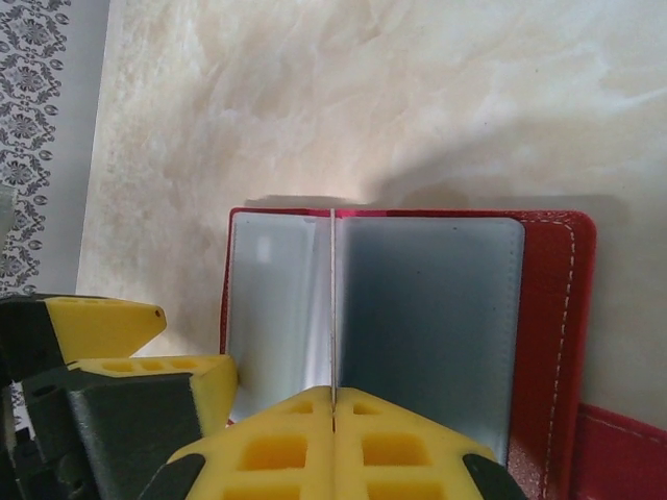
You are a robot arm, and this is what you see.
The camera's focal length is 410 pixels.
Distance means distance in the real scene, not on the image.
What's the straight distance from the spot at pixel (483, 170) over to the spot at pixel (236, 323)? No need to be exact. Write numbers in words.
twelve centimetres

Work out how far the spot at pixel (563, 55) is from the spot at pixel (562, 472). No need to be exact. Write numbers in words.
ten centimetres

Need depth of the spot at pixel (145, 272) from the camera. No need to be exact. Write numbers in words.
thirty-two centimetres

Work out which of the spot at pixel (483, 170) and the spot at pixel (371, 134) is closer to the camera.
the spot at pixel (483, 170)

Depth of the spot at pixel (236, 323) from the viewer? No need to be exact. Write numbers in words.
eighteen centimetres

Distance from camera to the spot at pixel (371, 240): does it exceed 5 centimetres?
yep

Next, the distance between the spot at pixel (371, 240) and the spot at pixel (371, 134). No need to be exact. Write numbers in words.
four centimetres

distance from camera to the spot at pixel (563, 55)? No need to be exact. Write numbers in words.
ten centimetres

